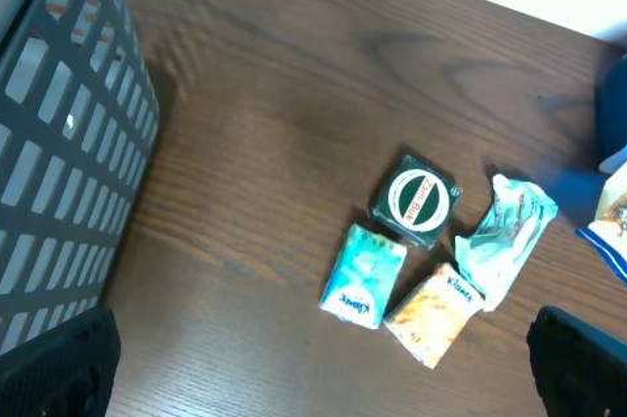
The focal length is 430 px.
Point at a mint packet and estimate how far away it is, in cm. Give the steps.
Location: (371, 257)
Opposite edges: (347, 320), (380, 234)
Apparent size = √((380 - 347)² + (320 - 234)²) = 92 px
True size ≈ 7.6 cm
Depth = focal length · true size / apparent size = 430 · 7.6 / 92 = 35.5 cm
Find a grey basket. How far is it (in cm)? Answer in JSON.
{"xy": [30, 110], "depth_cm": 16.2}
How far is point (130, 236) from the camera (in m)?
0.371
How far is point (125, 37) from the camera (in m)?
0.238
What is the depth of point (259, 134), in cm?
40.4
